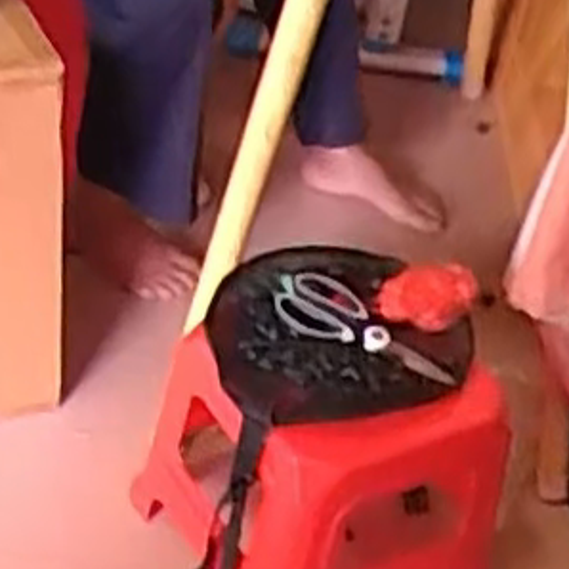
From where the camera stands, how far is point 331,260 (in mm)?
1365

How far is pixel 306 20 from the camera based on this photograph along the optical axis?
4.353ft

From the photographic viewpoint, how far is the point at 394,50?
223.5cm

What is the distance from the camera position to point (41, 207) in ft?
4.510

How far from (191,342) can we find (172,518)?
0.236 m

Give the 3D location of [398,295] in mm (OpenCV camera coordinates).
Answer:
(107, 11, 1249)

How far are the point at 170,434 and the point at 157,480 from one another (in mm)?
58

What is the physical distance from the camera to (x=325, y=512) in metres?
1.199

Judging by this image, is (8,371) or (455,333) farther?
(8,371)

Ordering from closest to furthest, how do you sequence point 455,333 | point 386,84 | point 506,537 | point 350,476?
point 350,476 → point 455,333 → point 506,537 → point 386,84

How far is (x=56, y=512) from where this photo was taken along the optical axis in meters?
1.470

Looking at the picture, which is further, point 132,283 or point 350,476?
point 132,283

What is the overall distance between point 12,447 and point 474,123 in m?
1.024

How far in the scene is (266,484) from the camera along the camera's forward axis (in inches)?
47.50

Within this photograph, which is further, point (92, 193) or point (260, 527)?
point (92, 193)

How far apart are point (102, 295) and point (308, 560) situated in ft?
2.077

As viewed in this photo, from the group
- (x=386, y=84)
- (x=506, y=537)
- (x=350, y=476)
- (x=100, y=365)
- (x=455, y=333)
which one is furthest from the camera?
(x=386, y=84)

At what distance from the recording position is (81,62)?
1558mm

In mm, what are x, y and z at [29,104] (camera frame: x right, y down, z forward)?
(-251, -177, 1274)

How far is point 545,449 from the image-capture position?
152.9cm

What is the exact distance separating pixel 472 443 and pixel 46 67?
553 mm

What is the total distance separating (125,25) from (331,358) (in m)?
0.460

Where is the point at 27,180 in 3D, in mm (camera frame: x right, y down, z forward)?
(-269, -109, 1350)
